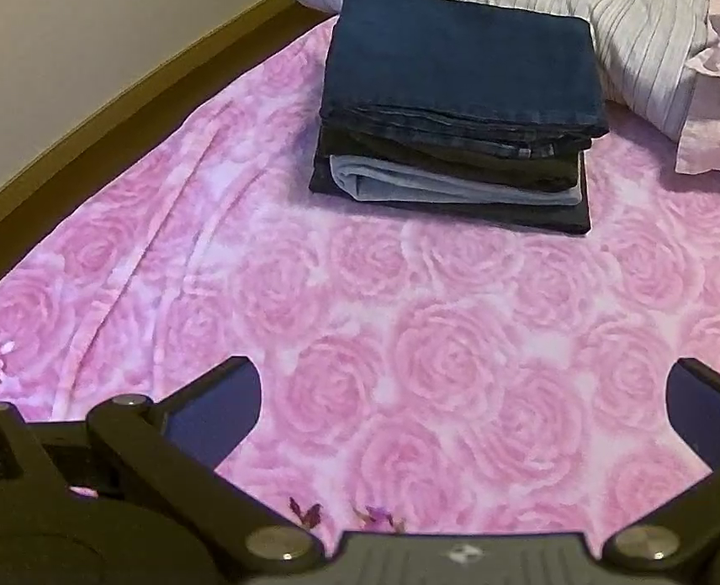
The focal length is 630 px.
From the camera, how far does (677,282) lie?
650 mm

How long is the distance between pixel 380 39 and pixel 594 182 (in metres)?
0.320

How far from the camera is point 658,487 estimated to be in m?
0.518

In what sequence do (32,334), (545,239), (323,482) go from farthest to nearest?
(545,239), (32,334), (323,482)

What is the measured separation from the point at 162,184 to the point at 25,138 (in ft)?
3.148

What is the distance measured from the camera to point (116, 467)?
0.280 feet

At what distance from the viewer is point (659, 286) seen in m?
0.650

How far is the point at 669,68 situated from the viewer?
2.290ft

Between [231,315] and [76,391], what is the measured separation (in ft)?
0.587

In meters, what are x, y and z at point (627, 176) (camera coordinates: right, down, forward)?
(0.341, -0.145, 0.744)

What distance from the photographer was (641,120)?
0.797 meters

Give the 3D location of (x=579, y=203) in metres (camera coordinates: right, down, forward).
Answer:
(0.251, -0.100, 0.687)

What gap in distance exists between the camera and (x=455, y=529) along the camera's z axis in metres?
0.506

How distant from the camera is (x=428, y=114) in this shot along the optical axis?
638 mm

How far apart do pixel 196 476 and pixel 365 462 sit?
1.581ft

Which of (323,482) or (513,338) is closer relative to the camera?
(323,482)

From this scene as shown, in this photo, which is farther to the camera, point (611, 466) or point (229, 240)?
point (229, 240)

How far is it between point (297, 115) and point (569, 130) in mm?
357

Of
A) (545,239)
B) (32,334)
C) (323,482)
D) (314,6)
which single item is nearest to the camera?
(323,482)

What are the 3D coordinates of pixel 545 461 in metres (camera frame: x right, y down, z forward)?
(0.163, 0.157, 0.543)

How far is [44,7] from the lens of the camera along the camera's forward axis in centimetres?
124.1

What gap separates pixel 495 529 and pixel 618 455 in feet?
0.460

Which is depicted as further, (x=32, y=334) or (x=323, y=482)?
(x=32, y=334)
